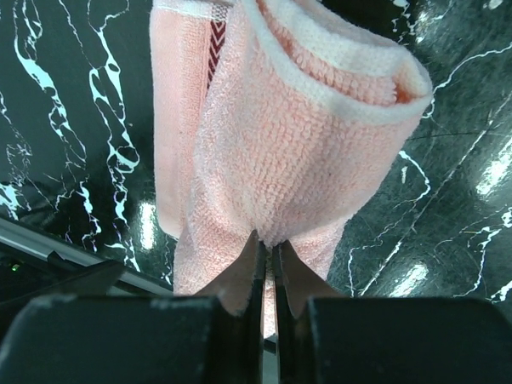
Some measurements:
distance from camera to the towel seen at column 281, row 132: 118 mm.
